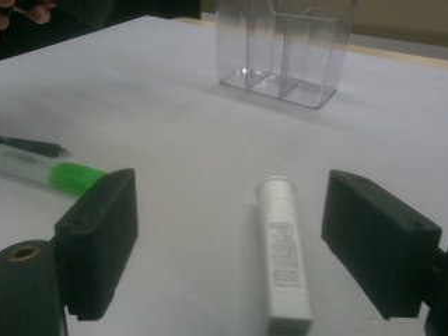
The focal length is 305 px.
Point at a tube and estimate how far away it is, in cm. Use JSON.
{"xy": [284, 260], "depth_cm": 15.4}
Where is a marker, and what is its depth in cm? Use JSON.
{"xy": [42, 171], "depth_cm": 23.8}
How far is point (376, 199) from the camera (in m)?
0.082
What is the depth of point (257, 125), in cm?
29.5
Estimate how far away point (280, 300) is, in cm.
13.9
